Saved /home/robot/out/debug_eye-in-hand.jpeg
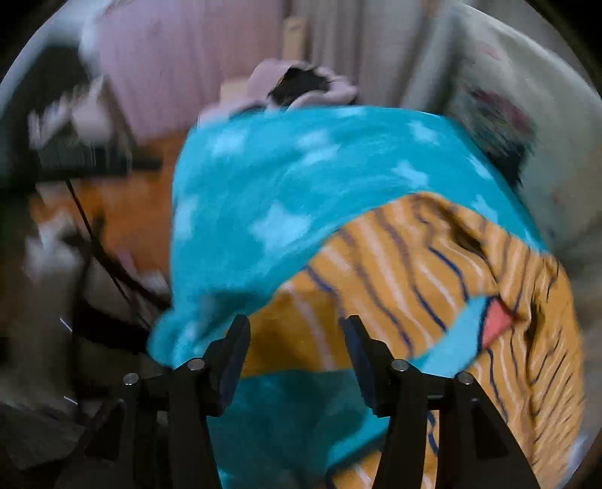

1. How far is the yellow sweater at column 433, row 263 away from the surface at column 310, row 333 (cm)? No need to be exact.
12cm
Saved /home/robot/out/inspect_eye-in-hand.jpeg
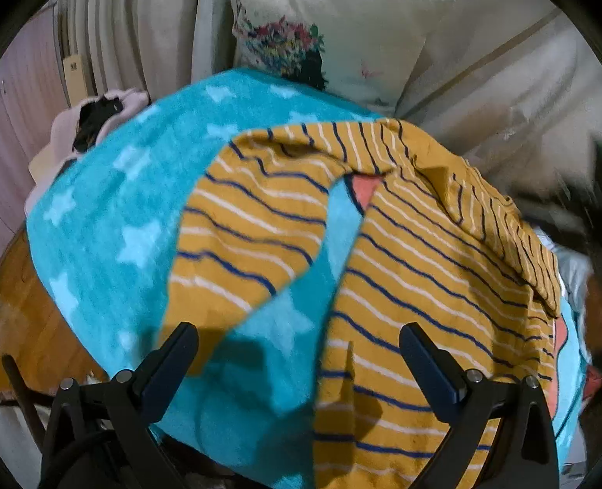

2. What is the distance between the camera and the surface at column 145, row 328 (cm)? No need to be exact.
14cm
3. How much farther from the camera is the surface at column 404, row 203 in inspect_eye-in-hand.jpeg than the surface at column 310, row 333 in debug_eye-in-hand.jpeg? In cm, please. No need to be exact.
10cm
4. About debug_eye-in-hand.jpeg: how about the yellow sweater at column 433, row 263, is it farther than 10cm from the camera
yes
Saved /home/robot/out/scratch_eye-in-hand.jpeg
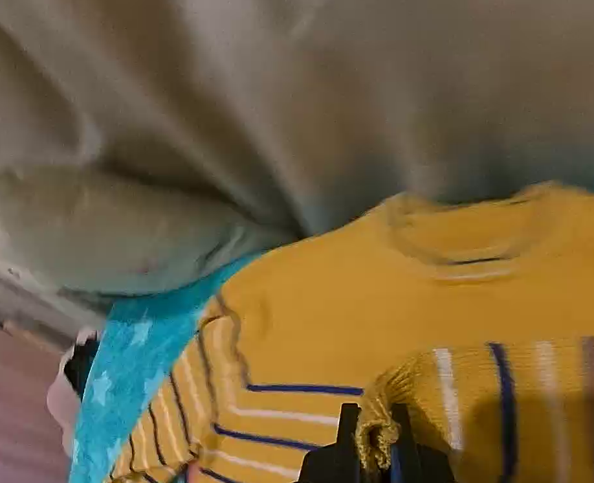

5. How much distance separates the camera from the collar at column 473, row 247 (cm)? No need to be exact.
22cm
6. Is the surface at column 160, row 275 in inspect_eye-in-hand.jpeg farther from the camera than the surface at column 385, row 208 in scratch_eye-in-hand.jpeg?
no
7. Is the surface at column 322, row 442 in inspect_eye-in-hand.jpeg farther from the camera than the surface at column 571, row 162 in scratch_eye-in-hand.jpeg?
no
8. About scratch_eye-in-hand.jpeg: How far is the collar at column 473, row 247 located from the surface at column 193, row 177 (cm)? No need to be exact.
27cm
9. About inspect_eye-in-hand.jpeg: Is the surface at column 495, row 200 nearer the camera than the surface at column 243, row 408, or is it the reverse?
the surface at column 243, row 408
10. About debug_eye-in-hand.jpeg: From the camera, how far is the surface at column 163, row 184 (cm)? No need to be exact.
124cm
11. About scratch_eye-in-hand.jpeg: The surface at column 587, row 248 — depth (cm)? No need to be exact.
17cm
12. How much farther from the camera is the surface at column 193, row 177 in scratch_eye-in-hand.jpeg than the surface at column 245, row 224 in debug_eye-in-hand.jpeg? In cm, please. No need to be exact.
18cm
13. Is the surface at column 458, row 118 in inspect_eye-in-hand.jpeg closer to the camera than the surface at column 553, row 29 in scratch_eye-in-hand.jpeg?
no
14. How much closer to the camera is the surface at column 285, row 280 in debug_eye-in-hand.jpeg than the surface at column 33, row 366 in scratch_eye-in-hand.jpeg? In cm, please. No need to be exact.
131cm
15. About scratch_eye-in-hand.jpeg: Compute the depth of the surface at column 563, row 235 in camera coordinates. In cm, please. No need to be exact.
18cm
